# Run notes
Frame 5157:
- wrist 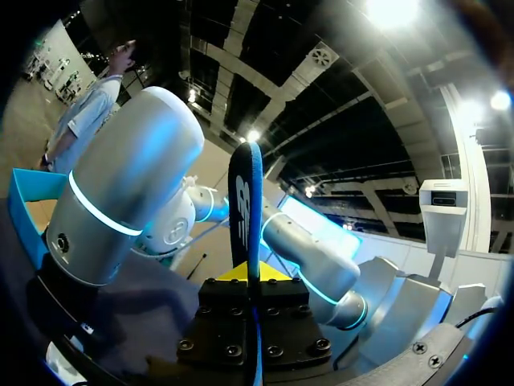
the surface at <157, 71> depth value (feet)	18.3
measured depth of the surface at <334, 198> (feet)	28.9
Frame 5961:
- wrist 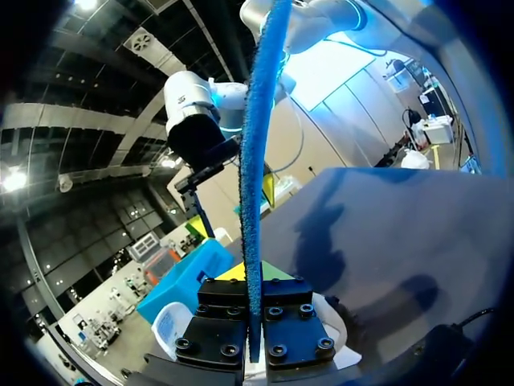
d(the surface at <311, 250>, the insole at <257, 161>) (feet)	1.2
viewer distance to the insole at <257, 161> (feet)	0.2
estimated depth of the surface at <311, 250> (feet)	1.2
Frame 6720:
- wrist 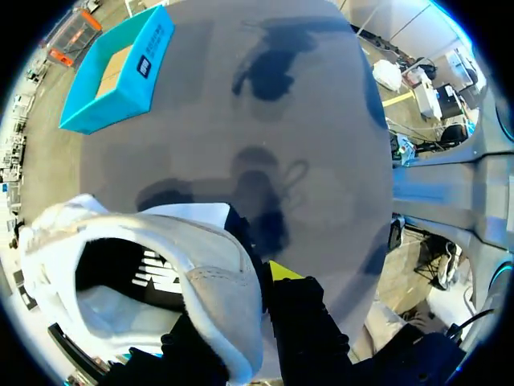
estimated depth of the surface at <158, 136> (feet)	1.1
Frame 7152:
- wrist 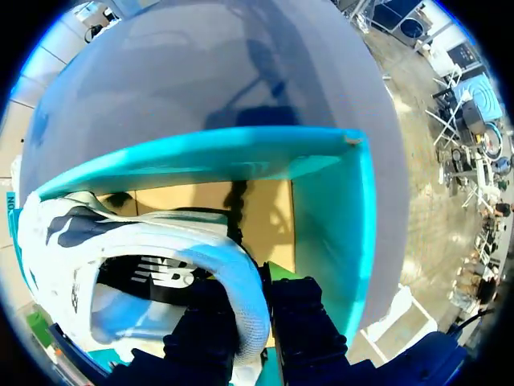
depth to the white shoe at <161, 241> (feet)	0.2
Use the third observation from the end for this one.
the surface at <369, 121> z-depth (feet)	5.8
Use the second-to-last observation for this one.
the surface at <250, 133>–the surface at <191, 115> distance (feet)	0.5
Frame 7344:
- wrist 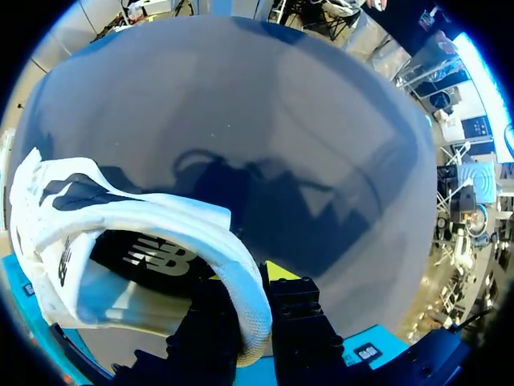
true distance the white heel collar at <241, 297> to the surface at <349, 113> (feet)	1.0
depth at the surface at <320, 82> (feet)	0.7
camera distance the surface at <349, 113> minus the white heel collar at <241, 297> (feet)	0.5
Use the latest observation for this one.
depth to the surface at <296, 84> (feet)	0.7
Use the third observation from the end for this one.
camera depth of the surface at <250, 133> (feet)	1.1
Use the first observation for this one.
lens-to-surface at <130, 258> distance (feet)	2.1
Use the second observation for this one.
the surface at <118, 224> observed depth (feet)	19.0
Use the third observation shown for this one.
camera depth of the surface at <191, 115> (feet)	1.1
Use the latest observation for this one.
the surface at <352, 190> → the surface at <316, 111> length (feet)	0.4
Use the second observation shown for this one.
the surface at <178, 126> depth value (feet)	0.6
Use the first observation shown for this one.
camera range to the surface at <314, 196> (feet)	31.0
